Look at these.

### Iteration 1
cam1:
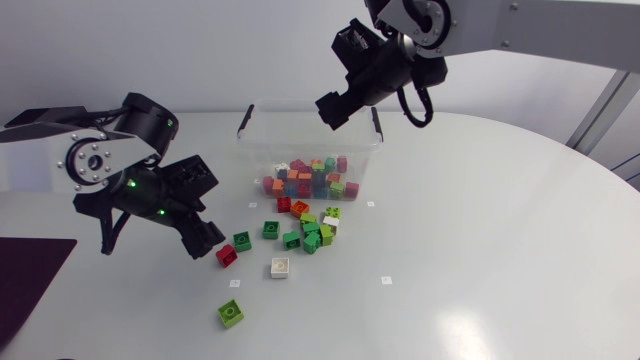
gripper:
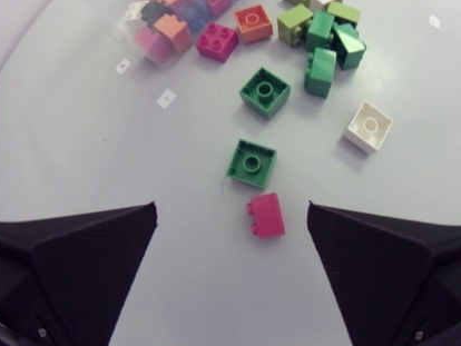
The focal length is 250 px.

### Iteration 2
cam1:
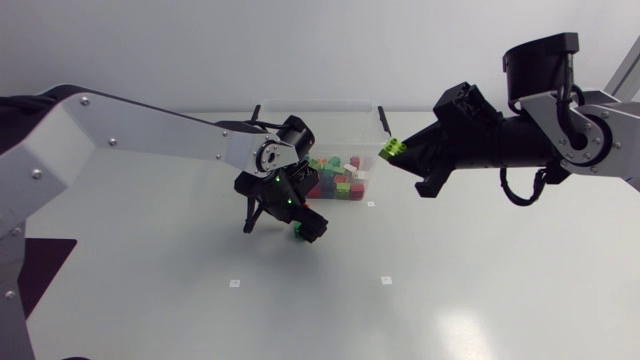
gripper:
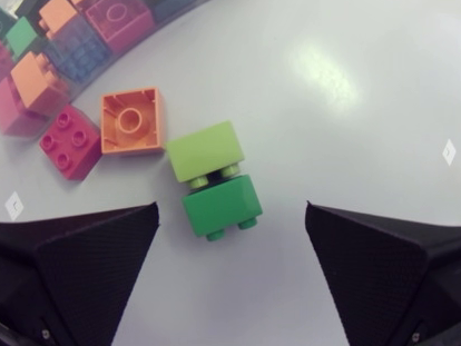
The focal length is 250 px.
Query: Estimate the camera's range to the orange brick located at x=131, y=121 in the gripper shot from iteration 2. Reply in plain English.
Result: It's about 0.126 metres away.
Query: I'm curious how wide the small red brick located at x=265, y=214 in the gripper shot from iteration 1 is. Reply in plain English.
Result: That'd be about 0.021 metres.
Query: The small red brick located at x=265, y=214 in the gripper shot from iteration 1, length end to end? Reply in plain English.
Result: About 0.032 metres.
